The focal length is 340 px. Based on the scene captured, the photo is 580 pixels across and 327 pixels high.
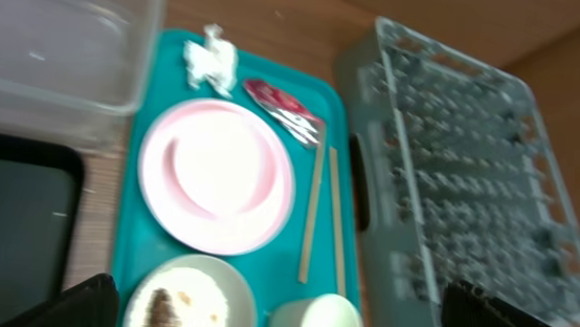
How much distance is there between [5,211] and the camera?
28.7 centimetres

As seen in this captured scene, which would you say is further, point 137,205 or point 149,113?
point 149,113

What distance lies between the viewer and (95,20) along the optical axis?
386mm

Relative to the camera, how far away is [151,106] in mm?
392

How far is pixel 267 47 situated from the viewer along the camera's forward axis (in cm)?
52.6

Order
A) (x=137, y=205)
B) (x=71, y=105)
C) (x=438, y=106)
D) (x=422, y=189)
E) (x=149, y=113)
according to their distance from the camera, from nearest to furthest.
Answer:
(x=71, y=105), (x=137, y=205), (x=149, y=113), (x=422, y=189), (x=438, y=106)

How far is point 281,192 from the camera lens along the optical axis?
42.9 centimetres

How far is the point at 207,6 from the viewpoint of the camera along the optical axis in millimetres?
488

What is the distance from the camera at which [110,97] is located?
0.366 metres

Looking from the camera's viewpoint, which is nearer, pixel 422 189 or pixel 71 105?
pixel 71 105

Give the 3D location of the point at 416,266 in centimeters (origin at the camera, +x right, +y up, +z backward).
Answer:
(15.9, -13.1, -43.0)

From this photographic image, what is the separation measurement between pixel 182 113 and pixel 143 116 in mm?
43

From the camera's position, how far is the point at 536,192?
731mm

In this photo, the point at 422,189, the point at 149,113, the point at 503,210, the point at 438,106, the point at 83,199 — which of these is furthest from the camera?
the point at 503,210

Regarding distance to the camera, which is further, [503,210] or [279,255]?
[503,210]

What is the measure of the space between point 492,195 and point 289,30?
49.5cm

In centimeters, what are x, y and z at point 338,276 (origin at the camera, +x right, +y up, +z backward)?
(6.5, -15.2, -45.6)

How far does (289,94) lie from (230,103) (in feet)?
0.316

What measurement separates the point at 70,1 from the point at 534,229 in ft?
2.934

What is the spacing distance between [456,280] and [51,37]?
2.168ft

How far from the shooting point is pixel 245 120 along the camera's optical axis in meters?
0.395

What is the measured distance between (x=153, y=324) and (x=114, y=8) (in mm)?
344

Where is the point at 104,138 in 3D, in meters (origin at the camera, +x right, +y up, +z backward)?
(-0.184, 0.024, -0.332)
